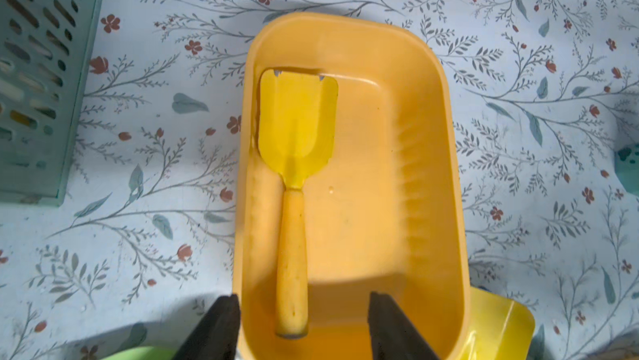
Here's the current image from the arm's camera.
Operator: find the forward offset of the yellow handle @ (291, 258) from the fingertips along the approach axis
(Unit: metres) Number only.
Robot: 0.089
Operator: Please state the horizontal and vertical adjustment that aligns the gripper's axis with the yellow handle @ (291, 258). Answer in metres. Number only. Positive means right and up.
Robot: [-0.006, -0.072]
